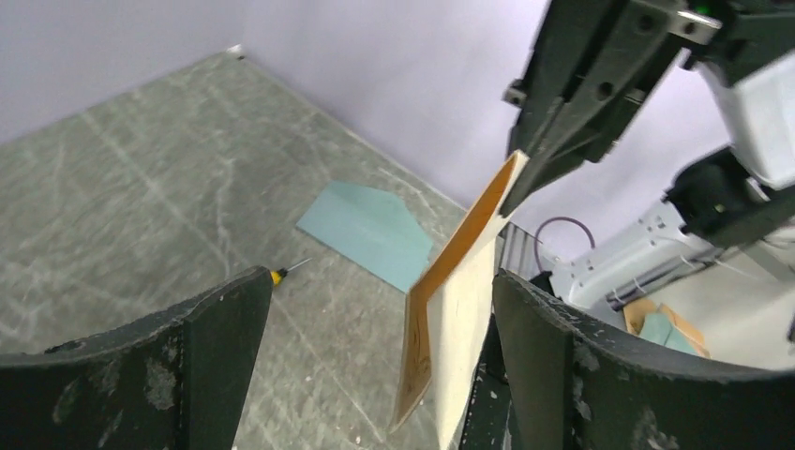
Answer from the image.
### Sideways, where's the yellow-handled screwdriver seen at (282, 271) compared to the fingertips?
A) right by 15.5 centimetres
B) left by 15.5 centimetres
B) left by 15.5 centimetres

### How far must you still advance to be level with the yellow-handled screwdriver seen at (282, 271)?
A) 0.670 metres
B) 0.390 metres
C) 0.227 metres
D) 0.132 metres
C) 0.227 metres

